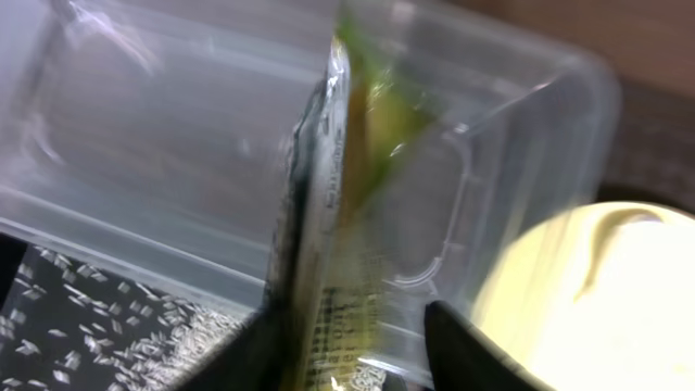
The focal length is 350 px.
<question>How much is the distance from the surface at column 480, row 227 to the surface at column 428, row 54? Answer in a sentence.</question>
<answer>Taking depth into account, the surface at column 480, row 227 and the surface at column 428, row 54 are 12 cm apart.</answer>
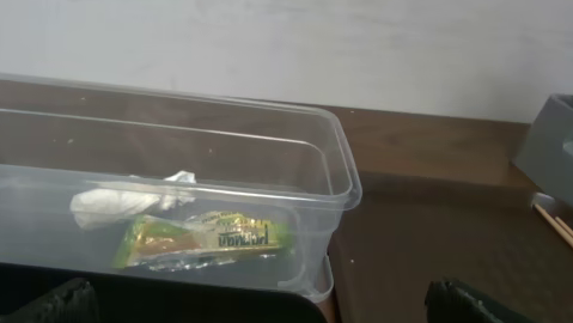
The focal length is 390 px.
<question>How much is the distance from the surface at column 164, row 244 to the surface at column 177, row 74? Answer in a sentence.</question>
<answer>Taking depth into account, the surface at column 164, row 244 and the surface at column 177, row 74 are 36 cm apart.</answer>
